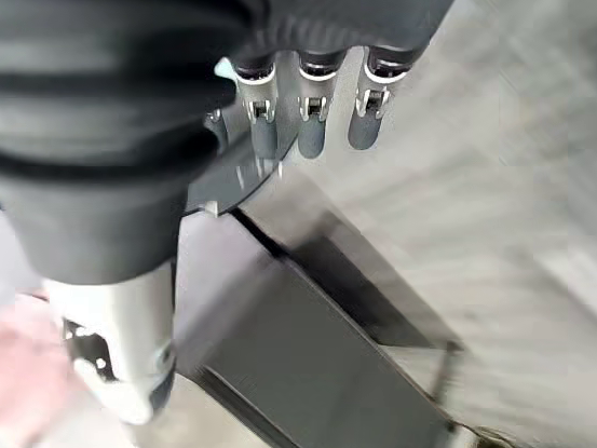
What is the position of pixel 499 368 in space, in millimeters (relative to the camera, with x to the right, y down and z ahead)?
(609, 442, 1068)

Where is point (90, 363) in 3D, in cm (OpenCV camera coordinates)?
(-4.6, 3.1, 7.2)

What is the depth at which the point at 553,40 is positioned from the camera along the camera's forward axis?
0.472 meters

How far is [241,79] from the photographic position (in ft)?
0.456

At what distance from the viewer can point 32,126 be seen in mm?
44

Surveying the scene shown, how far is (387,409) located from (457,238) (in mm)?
472

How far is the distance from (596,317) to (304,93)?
0.890m

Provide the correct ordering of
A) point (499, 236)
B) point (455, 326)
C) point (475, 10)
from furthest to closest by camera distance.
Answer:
point (455, 326), point (499, 236), point (475, 10)

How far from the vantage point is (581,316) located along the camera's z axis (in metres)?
0.769

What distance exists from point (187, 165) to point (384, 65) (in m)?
0.098

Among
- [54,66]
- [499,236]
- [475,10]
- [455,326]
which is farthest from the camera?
[455,326]

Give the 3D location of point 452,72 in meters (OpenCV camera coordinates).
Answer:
(0.241, -0.238, 0.561)

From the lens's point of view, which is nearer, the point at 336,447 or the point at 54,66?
the point at 54,66

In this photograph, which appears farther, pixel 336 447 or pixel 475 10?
pixel 336 447

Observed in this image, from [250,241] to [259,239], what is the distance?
3.5 cm

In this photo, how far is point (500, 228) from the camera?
71.9cm

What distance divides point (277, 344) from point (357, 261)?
405 mm

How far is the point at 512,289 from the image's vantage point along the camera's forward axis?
82.1cm

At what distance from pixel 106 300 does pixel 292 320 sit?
0.769m

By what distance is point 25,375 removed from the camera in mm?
785

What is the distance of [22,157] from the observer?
0.158 ft

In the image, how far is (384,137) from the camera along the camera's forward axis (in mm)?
708

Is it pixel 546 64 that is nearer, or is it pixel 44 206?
pixel 44 206
